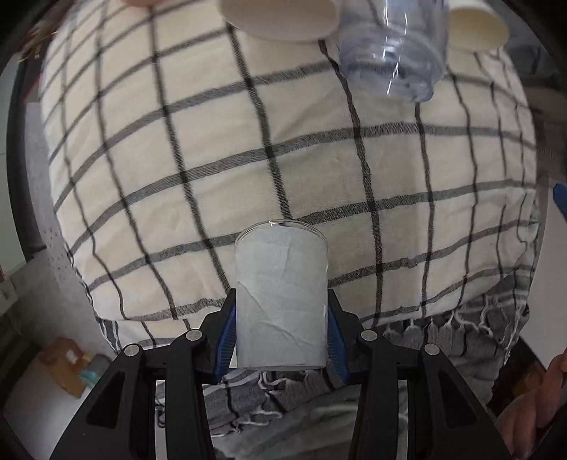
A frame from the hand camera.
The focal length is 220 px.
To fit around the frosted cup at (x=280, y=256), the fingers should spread 4cm.
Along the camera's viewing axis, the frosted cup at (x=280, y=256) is 10cm out.
